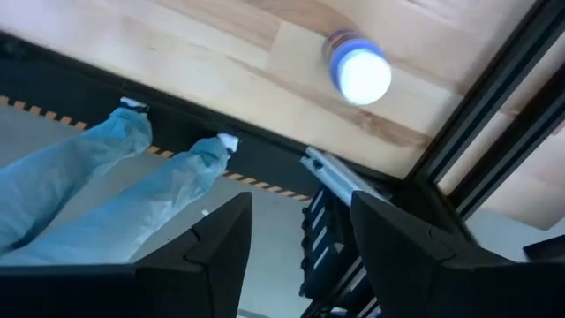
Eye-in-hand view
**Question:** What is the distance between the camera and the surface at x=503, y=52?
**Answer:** 22.3 cm.

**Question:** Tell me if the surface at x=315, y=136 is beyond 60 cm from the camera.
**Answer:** No.

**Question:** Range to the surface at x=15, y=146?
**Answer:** 129.9 cm.

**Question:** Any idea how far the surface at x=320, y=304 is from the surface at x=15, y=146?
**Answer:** 159.1 cm.

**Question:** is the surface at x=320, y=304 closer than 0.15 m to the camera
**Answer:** No.

